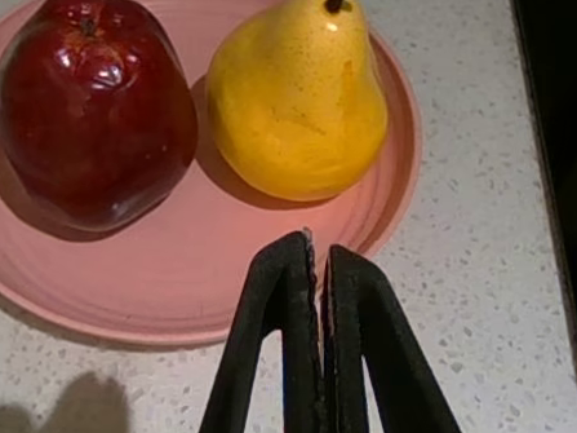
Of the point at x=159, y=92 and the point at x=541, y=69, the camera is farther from the point at x=541, y=69.
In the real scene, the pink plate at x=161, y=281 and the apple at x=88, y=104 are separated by 7.6 cm, point to point.
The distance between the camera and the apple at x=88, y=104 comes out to 26.8 cm.
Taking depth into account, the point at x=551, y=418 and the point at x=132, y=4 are 20.5 cm apart.
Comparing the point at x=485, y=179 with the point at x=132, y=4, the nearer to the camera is the point at x=132, y=4.
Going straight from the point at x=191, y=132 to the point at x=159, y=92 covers 2.5 cm.
